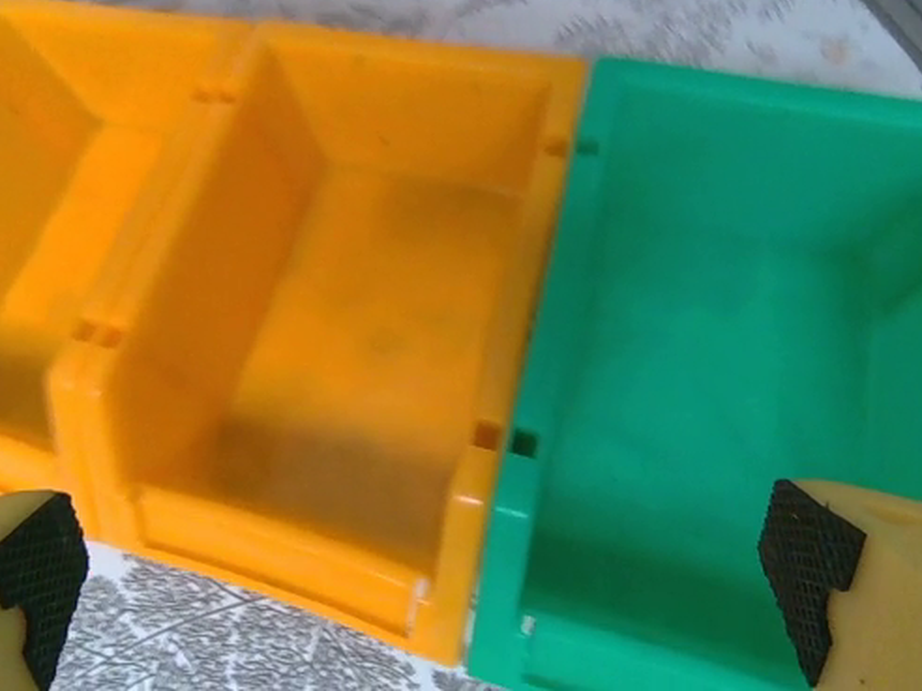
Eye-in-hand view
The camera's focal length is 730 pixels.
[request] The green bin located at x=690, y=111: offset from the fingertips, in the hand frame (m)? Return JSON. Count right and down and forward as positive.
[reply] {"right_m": 0.087, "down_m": -0.011, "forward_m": 0.156}
